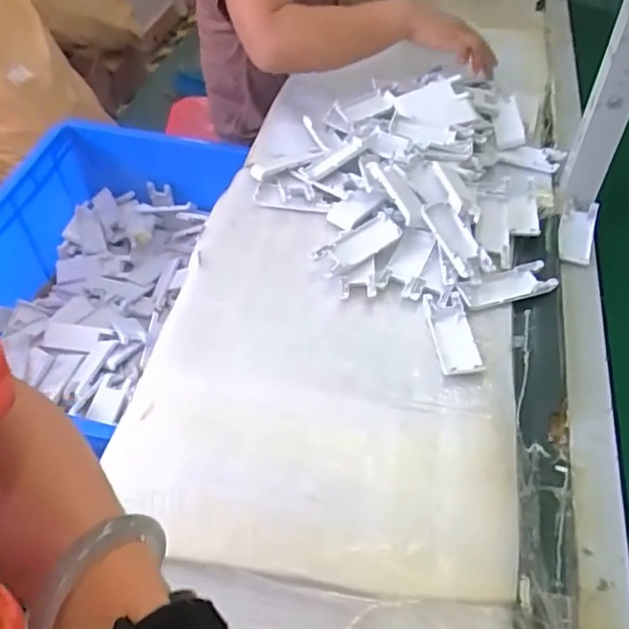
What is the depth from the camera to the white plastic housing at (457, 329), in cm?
62.5
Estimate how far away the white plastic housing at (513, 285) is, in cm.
66.5
